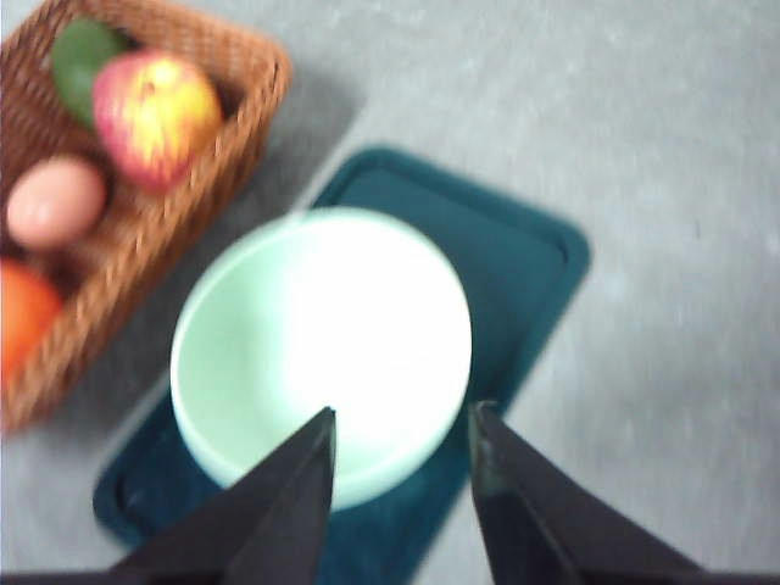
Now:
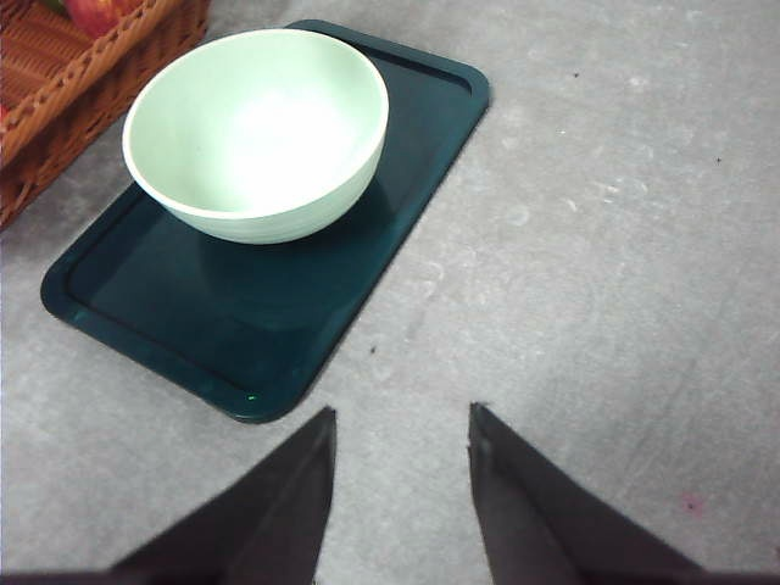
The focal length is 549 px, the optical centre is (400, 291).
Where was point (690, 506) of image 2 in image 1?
out of view
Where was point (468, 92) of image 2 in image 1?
[563, 255]
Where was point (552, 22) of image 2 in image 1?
[670, 150]
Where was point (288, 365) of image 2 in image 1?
out of view
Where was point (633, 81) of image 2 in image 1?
[770, 244]
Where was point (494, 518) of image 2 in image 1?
on the gripper
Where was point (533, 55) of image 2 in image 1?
[644, 199]
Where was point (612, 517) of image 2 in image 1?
on the gripper
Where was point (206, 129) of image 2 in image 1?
[264, 325]
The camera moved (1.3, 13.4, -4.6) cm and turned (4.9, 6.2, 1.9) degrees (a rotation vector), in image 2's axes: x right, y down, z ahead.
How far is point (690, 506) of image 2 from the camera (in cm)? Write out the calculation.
Match in image 1: out of view, so can't triangulate
Depth by eye ≈ 23.9 cm
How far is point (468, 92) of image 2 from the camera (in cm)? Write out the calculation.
Match in image 1: (563, 255)
Lens distortion: small
Without the rotation = (563, 255) rotated by (-4.9, -6.2, -1.9) degrees = (499, 298)
Shift in y = 298 - 92 = 206 px
Pixels from centre = 298 - 291 = 7 px
Depth = (focal length * move down - pixels from centre * move ahead) / shift = (549 * 13.4 - 7 * (-4.6)) / 206 = (7356.6 - (-32.2)) / 206 = 7388.8 / 206 = 35.9 cm
